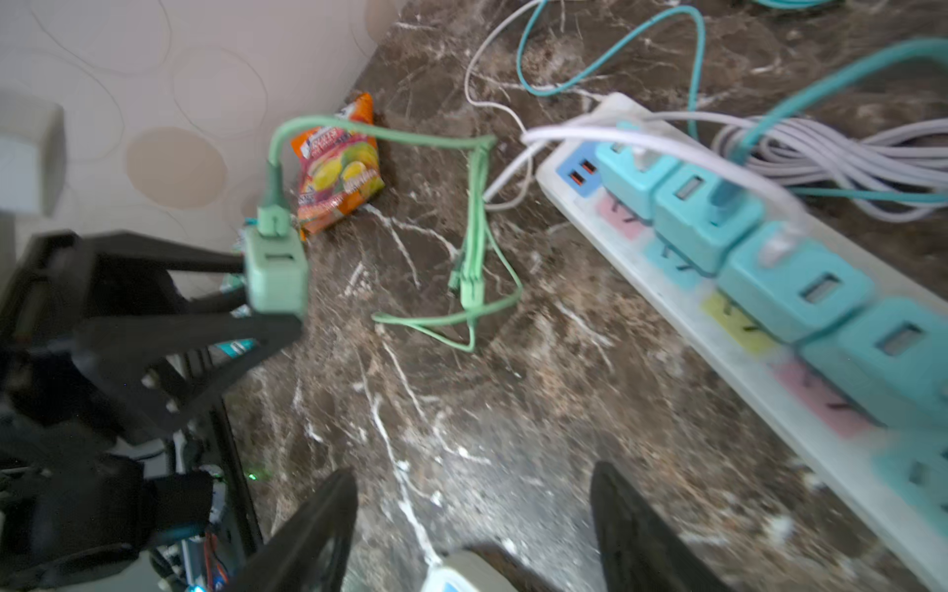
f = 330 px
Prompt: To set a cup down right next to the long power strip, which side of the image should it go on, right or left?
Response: right

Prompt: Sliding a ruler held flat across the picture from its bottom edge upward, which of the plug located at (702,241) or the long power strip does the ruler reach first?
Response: the long power strip

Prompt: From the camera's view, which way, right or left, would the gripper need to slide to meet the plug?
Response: right

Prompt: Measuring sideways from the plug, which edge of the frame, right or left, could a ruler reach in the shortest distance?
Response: right

